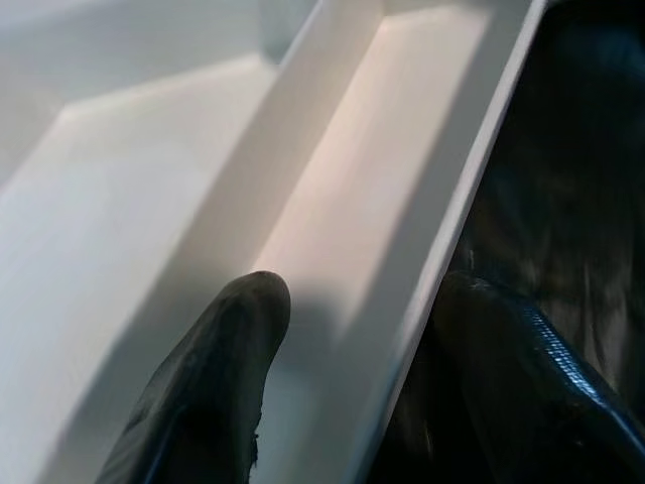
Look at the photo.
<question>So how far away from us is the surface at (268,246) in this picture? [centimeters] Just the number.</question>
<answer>13.5</answer>
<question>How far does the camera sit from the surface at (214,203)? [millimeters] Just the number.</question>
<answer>116</answer>
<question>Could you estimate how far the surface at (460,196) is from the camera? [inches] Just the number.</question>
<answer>4.1</answer>
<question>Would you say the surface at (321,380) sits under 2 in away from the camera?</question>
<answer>nope</answer>
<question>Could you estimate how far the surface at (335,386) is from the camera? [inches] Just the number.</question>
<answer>4.0</answer>
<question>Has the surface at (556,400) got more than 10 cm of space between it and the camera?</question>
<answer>nope</answer>
